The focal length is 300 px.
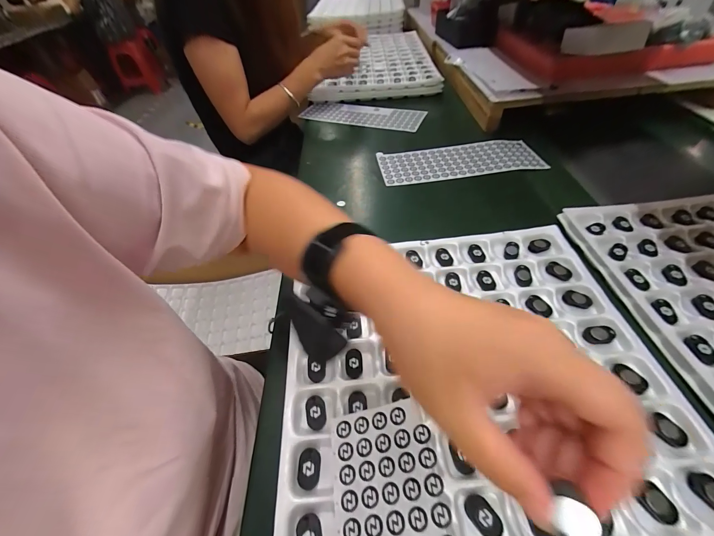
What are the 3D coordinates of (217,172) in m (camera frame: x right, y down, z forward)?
(-0.116, -0.080, 0.253)

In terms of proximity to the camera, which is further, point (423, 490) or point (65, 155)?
point (423, 490)

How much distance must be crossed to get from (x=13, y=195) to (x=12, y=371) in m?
0.084

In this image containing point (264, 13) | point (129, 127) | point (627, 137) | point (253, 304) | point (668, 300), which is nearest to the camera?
point (129, 127)

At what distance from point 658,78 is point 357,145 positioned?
602mm

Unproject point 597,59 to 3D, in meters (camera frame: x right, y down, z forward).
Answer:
(0.486, -0.422, 0.614)

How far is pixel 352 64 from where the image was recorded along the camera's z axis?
2.318 ft

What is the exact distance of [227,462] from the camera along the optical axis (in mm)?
287

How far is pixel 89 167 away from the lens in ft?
0.563

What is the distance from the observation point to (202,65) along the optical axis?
2.021 ft

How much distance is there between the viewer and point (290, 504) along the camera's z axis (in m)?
0.236

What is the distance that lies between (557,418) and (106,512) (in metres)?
0.247

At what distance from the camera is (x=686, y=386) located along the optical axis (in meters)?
0.287

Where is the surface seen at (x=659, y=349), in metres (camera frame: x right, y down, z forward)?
(0.309, 0.084, 0.310)

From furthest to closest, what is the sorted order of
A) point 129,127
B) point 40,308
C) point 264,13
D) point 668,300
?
point 264,13 > point 668,300 > point 129,127 > point 40,308

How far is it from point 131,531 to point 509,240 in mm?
449

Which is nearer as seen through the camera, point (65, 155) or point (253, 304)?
point (65, 155)

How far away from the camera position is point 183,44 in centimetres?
60.2

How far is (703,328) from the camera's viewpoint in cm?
30.5

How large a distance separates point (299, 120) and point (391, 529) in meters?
0.797

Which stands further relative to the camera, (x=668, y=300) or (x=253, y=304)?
(x=253, y=304)

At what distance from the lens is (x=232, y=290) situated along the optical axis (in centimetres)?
99.5

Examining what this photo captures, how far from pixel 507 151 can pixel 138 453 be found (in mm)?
665
